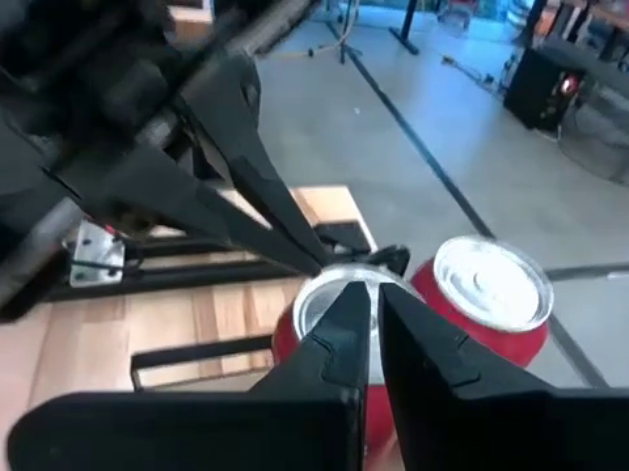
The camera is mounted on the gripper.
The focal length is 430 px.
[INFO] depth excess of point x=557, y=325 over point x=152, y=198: 148.7cm
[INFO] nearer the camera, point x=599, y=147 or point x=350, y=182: point x=350, y=182
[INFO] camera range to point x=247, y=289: 51.3cm
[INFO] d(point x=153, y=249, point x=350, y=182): 175.4cm
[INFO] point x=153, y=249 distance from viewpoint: 51.8cm
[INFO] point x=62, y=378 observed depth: 40.7cm
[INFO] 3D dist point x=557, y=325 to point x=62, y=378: 172.5cm
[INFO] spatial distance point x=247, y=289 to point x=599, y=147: 323.1cm
